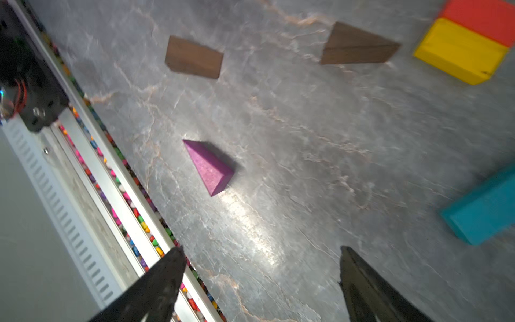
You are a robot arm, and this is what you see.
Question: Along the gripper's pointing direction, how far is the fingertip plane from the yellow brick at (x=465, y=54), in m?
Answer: Only counting the approach direction, the yellow brick at (x=465, y=54) is forward of the fingertip plane by 0.115m.

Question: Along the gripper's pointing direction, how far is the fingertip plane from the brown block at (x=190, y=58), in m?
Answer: Only counting the approach direction, the brown block at (x=190, y=58) is forward of the fingertip plane by 0.164m.

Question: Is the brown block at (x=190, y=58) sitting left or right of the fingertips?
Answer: The brown block at (x=190, y=58) lies to the gripper's left.

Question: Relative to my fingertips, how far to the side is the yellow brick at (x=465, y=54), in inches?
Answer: The lateral move that lines the hand up with the yellow brick at (x=465, y=54) is 7.0in to the right.

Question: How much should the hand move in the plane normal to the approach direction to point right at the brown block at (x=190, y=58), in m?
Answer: The alignment correction needed for the brown block at (x=190, y=58) in the gripper's own frame is 0.077m to the left and 0.090m up.

